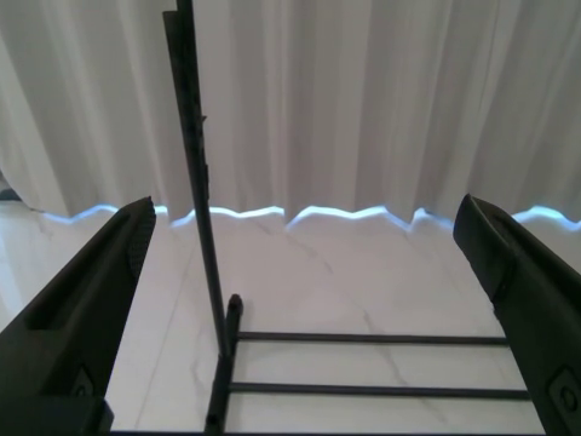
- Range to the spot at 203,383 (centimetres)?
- Depth: 89.2 centimetres.
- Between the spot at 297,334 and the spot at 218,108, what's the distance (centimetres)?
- I get 74.0 centimetres.
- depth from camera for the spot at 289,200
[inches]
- The camera is 54.5 inches from the spot at 289,200.
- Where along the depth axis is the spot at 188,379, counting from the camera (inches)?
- 35.4 inches from the camera.
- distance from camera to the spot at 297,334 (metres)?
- That's 1.002 metres.
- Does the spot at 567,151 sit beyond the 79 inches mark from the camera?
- No
